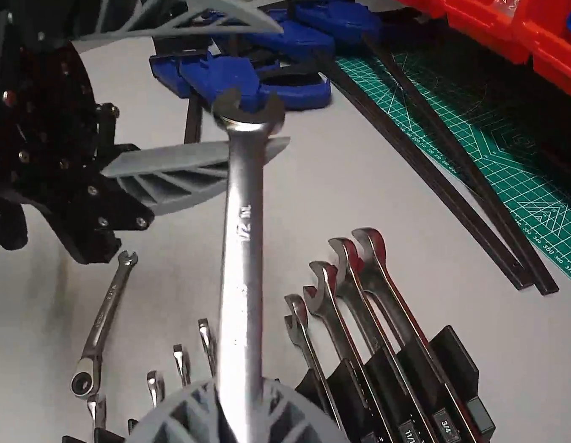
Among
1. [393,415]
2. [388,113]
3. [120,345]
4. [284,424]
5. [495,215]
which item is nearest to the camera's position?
[284,424]

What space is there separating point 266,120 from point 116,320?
18.6cm

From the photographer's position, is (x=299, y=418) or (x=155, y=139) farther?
(x=155, y=139)

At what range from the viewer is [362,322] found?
0.240 meters

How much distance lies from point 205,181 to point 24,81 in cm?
8.2

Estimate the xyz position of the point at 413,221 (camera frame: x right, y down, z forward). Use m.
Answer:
(0.095, -0.001, 0.314)

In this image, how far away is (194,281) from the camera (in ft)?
0.956

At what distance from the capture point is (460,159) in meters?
0.334

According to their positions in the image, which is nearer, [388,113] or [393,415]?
[393,415]

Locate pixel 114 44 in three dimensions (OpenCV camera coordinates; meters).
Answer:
(-0.280, -0.301, 0.669)

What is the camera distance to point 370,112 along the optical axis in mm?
410

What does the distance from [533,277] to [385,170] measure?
14.4 cm

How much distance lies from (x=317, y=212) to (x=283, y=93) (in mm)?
157

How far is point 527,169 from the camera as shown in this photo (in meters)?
0.342

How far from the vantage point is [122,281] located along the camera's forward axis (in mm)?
291

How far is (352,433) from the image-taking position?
18.8 cm

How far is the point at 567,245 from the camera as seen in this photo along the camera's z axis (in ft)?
0.930

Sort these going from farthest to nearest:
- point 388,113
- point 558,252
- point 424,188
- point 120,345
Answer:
point 388,113
point 424,188
point 558,252
point 120,345

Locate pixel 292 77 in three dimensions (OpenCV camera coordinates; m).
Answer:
(0.008, -0.156, 0.457)

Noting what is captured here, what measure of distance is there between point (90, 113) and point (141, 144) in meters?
0.255

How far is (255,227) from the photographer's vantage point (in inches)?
5.51

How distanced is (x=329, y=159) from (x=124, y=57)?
0.420m

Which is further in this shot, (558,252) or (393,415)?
(558,252)
